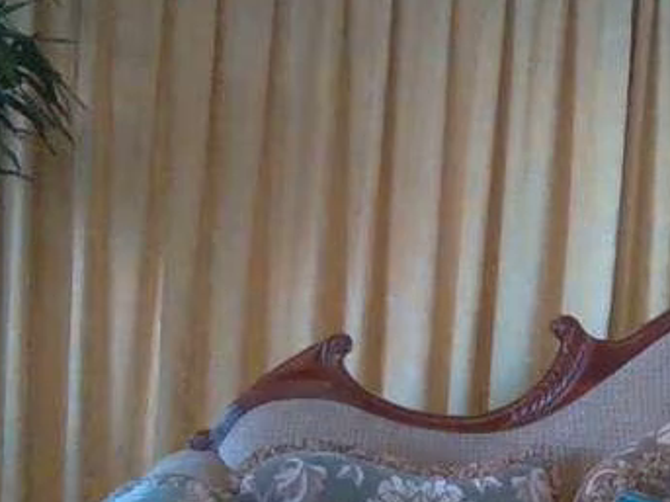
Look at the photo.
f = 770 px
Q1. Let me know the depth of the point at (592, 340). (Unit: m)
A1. 1.860m.

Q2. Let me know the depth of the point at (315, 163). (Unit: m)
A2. 2.438m.

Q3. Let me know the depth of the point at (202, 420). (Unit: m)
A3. 2.438m.

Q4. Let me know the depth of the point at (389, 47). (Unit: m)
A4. 2.432m.

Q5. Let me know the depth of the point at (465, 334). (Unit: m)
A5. 2.401m.

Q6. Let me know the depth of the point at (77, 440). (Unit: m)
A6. 2.443m.

